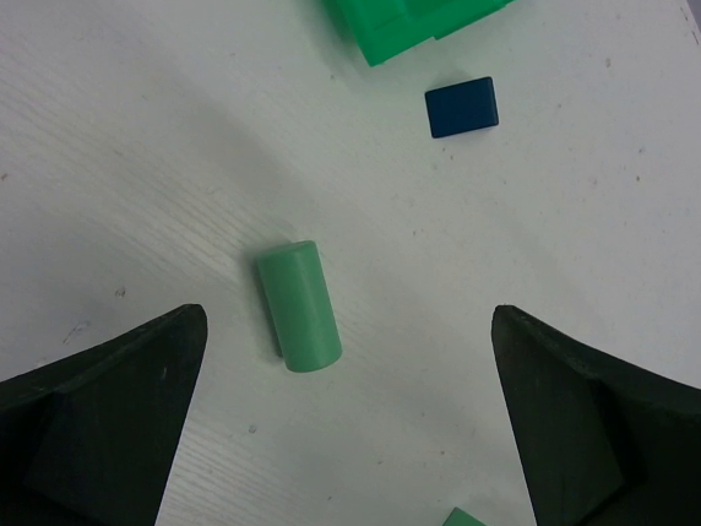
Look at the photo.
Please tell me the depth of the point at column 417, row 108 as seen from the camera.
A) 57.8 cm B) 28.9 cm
B
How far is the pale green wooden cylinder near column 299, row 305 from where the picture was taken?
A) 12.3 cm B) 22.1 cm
B
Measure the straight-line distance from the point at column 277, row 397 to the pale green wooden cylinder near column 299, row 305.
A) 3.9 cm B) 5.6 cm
B
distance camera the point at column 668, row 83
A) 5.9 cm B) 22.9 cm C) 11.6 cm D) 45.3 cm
D
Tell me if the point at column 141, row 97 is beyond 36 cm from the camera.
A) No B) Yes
A
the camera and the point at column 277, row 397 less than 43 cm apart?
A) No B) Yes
B
